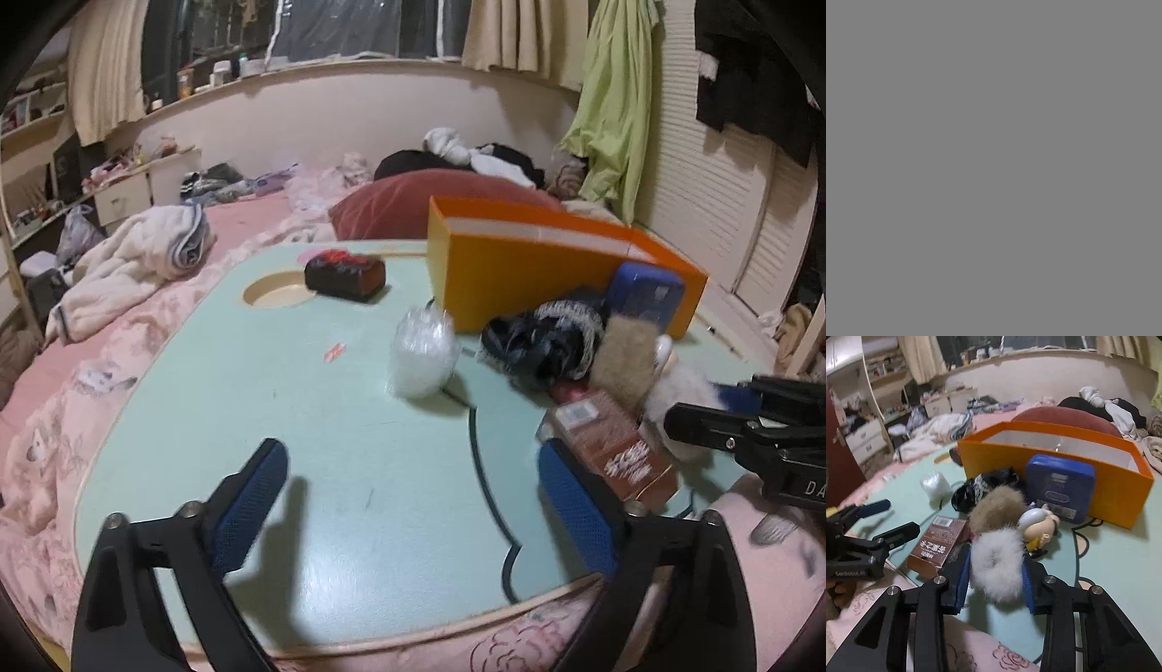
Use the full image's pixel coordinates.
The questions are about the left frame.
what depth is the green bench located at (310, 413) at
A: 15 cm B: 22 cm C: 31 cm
A
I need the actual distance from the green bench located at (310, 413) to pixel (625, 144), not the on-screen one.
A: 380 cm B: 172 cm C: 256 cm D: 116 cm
D
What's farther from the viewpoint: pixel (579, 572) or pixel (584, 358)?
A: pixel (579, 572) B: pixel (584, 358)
B
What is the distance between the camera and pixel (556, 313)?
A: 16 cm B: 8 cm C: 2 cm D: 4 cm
A
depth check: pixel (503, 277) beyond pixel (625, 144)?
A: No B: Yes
A
